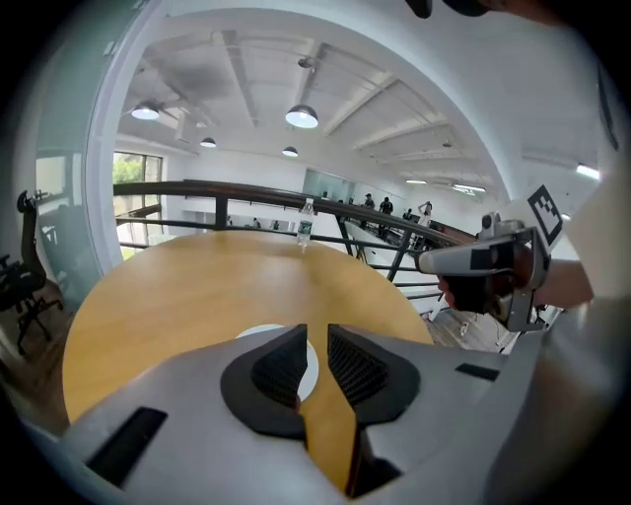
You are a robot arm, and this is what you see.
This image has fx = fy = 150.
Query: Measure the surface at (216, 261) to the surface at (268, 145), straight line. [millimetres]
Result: 6229 millimetres.
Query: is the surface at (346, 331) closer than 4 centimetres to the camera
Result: No.
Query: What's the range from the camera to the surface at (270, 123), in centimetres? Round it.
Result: 443 centimetres.
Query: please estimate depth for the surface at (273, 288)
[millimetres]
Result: 390 millimetres.
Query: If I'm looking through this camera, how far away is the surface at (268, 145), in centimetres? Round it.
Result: 488 centimetres.
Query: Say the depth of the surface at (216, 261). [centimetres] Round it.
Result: 44 centimetres.
